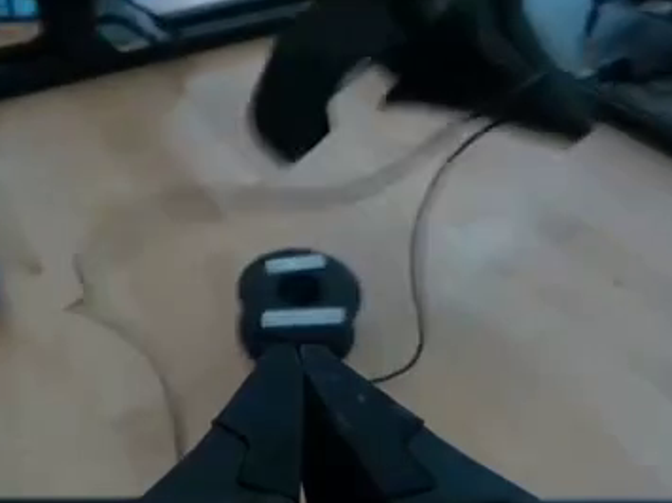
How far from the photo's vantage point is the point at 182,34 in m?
0.620

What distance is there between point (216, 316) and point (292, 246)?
0.261ft

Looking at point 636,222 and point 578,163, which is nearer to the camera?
point 636,222

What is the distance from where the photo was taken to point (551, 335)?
377 mm

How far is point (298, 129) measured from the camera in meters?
0.229

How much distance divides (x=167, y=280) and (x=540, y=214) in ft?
0.882

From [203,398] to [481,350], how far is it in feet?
0.521

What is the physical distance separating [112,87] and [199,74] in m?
0.086

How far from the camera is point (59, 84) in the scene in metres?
0.554

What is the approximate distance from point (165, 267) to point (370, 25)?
0.232 m

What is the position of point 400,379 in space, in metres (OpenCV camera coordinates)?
(0.033, 0.069, 0.340)

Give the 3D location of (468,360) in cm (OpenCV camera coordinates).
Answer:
(7.2, 6.1, 35.6)

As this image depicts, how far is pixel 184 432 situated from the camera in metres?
0.299

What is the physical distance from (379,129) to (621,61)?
2238 millimetres

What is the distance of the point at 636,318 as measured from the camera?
395mm

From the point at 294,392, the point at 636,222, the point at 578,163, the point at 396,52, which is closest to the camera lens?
the point at 294,392

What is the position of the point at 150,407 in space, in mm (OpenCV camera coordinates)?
(-96, 81, 306)

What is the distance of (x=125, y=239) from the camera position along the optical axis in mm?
401

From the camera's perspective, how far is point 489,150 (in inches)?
20.69

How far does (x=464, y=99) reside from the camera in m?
0.257

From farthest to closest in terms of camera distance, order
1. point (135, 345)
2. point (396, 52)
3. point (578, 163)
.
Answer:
point (578, 163) > point (135, 345) > point (396, 52)

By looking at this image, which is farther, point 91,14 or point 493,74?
point 91,14

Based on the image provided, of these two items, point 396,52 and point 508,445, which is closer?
point 396,52
